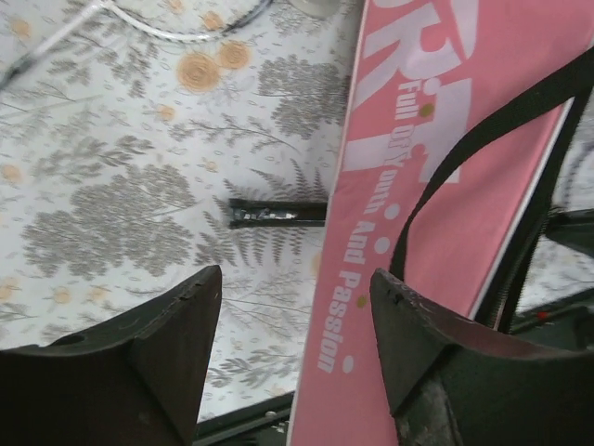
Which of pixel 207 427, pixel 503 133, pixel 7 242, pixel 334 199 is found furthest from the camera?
pixel 207 427

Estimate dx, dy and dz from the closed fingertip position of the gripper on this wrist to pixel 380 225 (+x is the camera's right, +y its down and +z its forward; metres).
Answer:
(0.057, -0.020, 0.095)

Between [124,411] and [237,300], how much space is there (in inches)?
11.58

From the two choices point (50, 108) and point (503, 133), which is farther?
point (50, 108)

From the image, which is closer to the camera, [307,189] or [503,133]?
[503,133]

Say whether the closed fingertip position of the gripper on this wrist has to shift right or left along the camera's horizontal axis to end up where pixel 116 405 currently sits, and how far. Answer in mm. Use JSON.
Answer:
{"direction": "left", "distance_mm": 32}

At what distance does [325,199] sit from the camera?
0.384 meters

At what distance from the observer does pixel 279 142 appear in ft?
1.227

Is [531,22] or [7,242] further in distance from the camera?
[7,242]

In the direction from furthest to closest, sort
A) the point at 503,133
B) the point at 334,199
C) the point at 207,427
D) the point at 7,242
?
the point at 207,427 → the point at 7,242 → the point at 334,199 → the point at 503,133

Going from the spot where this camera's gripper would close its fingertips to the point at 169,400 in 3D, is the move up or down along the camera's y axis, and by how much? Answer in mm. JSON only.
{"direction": "down", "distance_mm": 25}

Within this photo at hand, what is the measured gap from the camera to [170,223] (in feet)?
1.138

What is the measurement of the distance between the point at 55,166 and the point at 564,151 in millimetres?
394

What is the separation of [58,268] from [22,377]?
0.331 metres

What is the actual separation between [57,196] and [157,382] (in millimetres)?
312

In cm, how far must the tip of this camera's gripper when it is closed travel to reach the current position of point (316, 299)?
11.8

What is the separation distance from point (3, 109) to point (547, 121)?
0.424 m

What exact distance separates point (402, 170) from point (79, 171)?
0.285 metres

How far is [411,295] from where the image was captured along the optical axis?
10.9cm

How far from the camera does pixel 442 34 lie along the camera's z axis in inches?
10.83

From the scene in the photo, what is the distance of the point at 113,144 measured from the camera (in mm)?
337

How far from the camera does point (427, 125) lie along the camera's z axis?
0.255 meters

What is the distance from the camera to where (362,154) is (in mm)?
288

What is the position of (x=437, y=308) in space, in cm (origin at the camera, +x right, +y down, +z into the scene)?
(3.8, 2.3, 9.8)

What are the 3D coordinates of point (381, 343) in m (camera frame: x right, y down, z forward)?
(0.029, 0.041, 0.126)

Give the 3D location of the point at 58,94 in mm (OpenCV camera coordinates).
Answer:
(-219, -121, 328)

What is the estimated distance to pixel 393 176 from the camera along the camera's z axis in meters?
0.257
